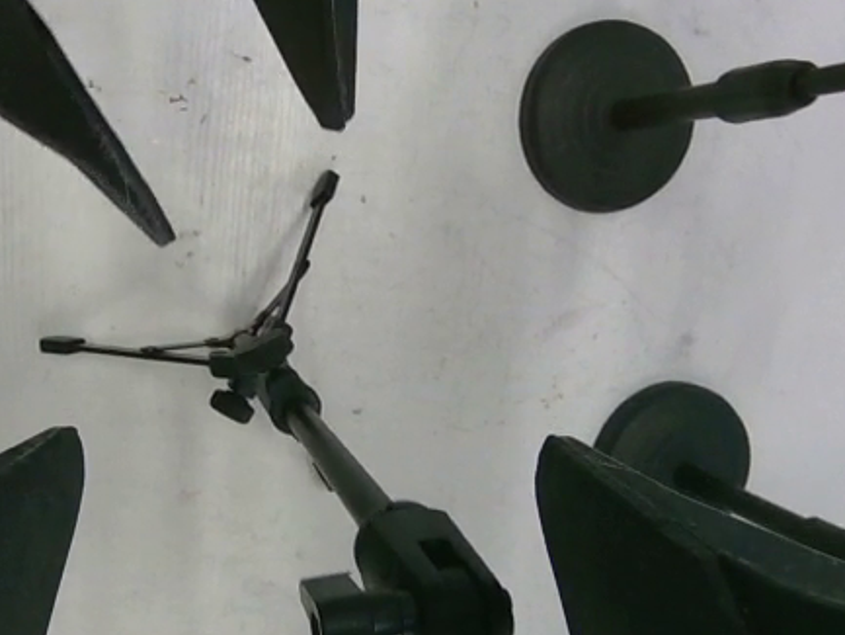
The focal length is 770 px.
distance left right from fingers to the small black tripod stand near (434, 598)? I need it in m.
right by 0.022 meters
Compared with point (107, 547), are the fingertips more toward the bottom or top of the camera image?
top
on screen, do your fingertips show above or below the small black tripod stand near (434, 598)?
above
